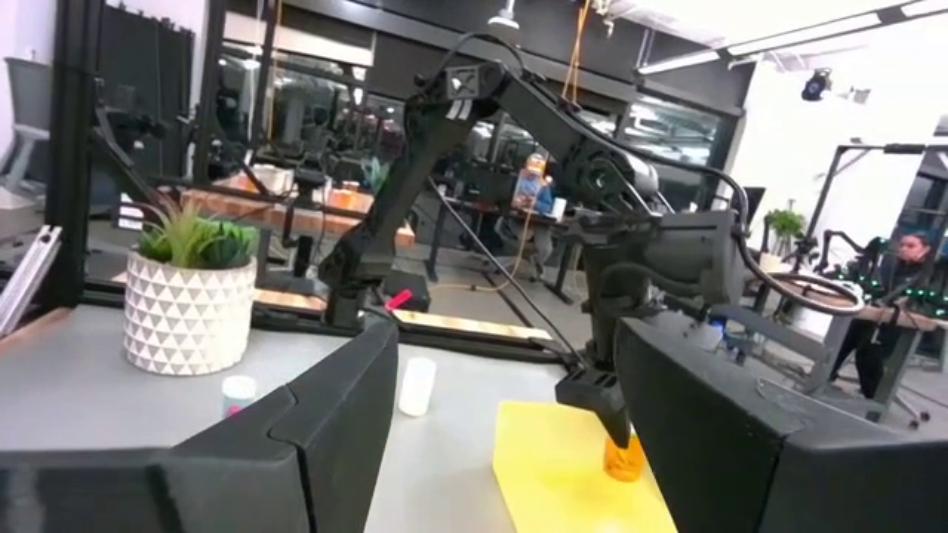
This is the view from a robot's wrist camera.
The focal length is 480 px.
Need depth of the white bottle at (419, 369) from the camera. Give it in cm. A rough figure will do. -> ~55 cm
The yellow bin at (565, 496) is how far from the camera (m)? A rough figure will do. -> ~0.47 m
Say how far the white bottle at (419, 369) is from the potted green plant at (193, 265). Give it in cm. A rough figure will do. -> ~27 cm
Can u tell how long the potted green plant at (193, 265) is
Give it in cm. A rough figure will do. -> ~18 cm
